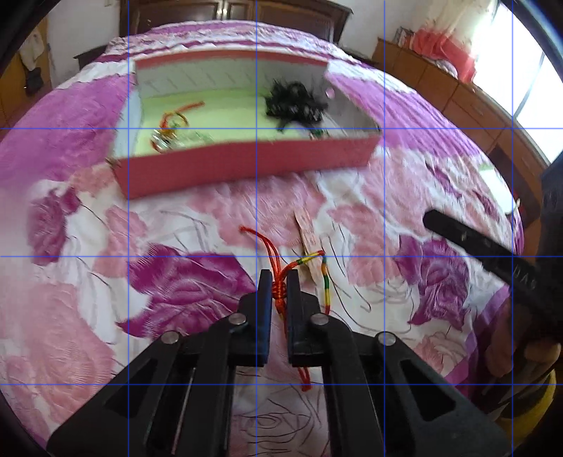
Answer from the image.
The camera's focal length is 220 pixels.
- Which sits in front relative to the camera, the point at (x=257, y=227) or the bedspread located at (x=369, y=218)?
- the point at (x=257, y=227)
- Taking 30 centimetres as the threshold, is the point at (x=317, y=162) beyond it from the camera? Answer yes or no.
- no
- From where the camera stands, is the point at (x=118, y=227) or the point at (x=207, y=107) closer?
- the point at (x=118, y=227)
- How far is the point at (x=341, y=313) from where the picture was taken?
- about 13.7 centimetres
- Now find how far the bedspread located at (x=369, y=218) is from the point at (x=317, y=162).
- about 7.5 centimetres
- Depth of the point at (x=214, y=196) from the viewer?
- about 17.6 centimetres
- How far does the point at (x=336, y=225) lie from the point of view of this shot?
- about 18.5 centimetres
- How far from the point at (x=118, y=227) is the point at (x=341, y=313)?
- about 17.8 centimetres
